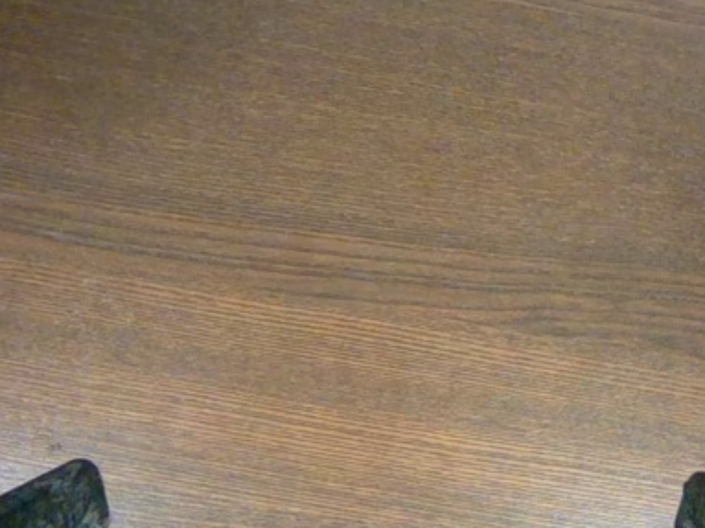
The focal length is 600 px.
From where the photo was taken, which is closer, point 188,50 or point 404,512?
point 404,512

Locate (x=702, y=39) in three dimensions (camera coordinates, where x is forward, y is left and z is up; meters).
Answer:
(0.307, -0.187, 0.120)

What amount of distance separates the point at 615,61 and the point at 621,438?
194 mm

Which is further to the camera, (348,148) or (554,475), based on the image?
(348,148)

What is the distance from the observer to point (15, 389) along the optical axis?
0.296 metres

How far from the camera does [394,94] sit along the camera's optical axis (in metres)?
0.310

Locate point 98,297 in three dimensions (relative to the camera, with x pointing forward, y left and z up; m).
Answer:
(0.301, 0.123, -0.016)

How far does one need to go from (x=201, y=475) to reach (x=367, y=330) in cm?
10.4

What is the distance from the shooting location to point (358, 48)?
12.38 inches

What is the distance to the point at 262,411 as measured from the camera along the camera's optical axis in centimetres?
28.9

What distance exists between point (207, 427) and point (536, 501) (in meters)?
0.162

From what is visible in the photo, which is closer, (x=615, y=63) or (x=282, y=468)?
(x=282, y=468)

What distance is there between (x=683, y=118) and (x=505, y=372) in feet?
0.536

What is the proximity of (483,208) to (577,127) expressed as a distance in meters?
0.066

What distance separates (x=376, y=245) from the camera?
0.298 meters

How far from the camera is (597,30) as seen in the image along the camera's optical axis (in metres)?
0.310

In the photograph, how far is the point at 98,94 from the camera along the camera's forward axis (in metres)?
0.317

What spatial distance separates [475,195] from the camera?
30.0cm

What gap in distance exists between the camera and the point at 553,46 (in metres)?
0.310

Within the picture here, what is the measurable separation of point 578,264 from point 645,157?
0.220 ft

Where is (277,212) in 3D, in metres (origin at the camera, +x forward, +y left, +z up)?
(0.303, 0.037, 0.025)
